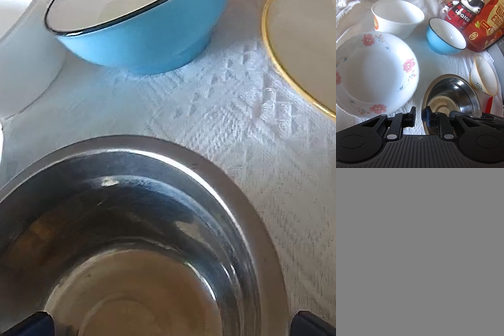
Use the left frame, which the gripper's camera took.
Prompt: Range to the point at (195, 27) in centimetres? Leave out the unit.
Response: 22.0

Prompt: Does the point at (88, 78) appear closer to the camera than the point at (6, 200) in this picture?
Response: nope

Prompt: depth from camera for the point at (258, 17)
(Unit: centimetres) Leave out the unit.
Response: 26.2

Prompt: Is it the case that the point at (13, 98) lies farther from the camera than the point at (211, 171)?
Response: yep

